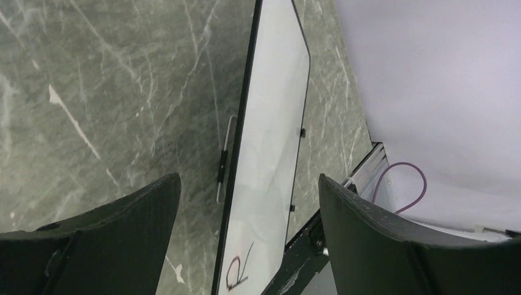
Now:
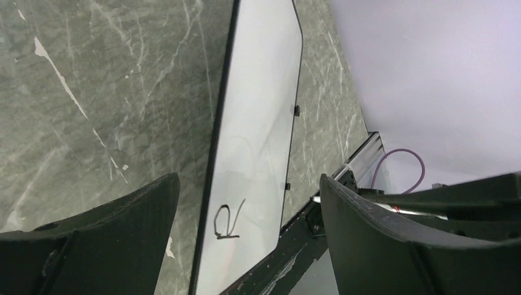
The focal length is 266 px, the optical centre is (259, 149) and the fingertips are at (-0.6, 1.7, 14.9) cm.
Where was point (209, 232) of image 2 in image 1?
[222, 286]
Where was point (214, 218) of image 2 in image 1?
[227, 272]
